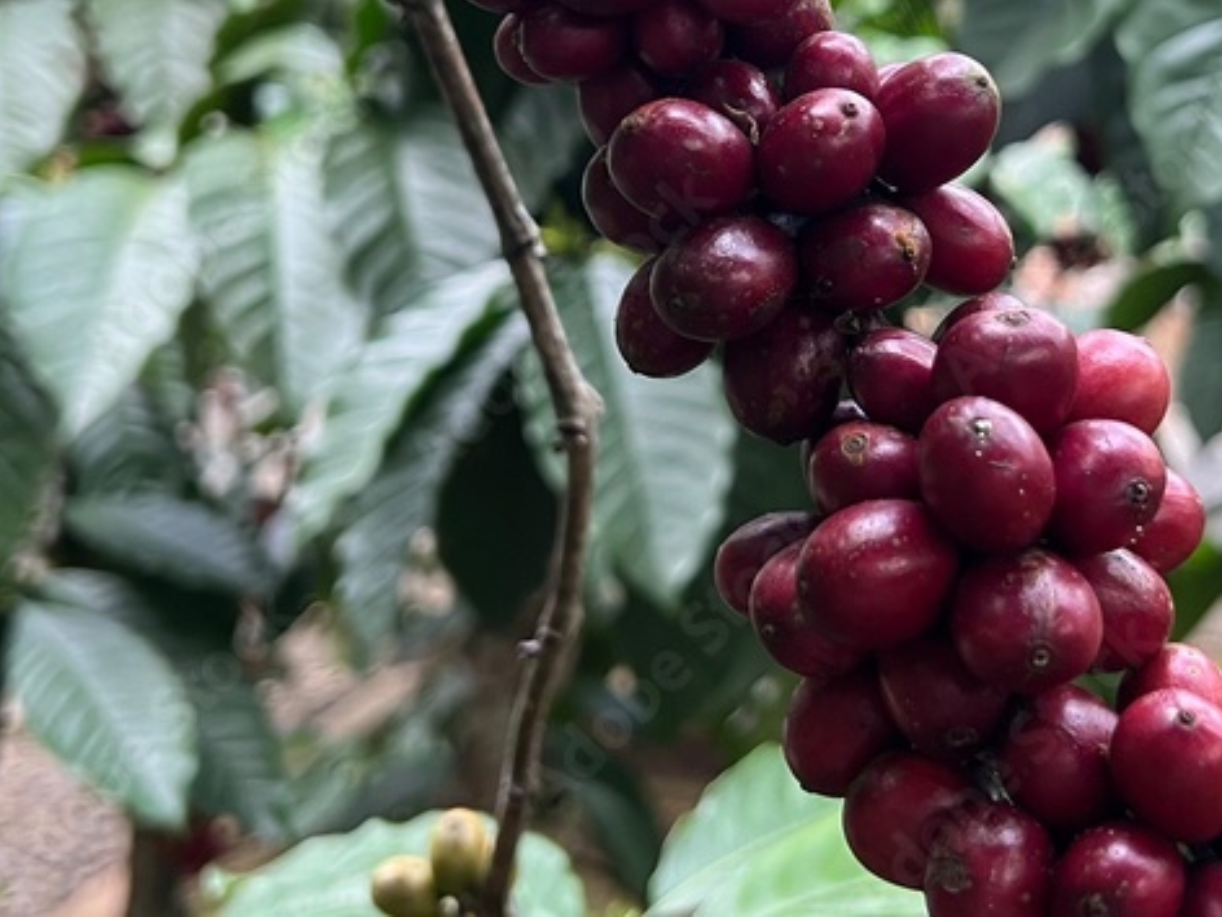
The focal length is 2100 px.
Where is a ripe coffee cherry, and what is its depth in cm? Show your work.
Position in the image: (876, 573)
Endpoints: (803, 602), (954, 545)
Apparent span = √((954 - 803)² + (602 - 545)²) = 161 px
Physical span ≈ 1.4 cm
Distance from the camera = focal length × physical span / apparent span = 2100 × 1.4 / 161 = 18.3 cm
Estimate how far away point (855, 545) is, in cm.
18.3
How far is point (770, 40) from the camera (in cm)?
20.4
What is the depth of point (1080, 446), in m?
0.191
